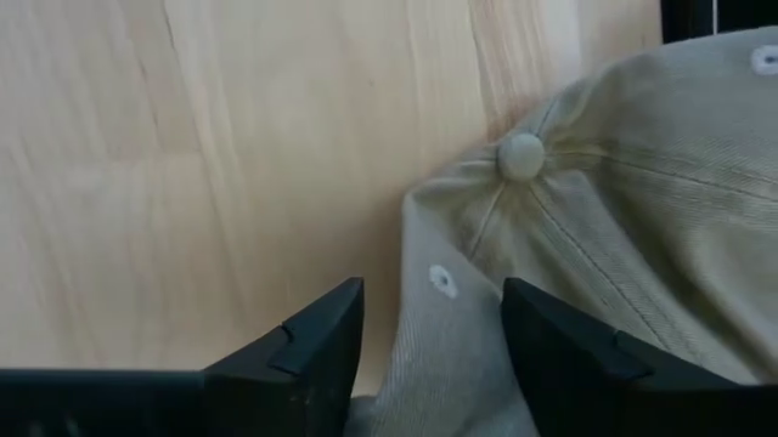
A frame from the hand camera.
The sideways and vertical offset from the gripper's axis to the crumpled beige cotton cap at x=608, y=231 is 6 centimeters to the right and 1 centimeter up.
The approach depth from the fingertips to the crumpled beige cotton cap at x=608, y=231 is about 2 centimeters.
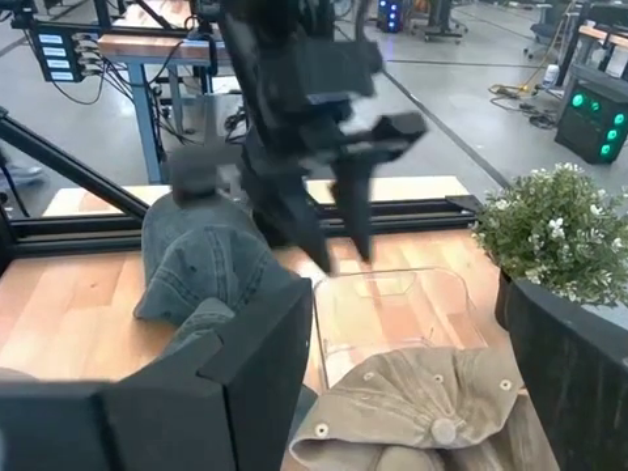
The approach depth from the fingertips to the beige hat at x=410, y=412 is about 12 centimeters.
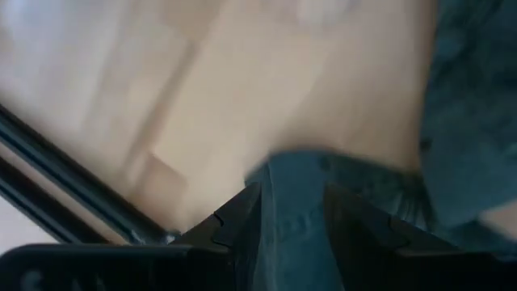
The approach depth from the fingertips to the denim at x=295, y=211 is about 8 centimeters.
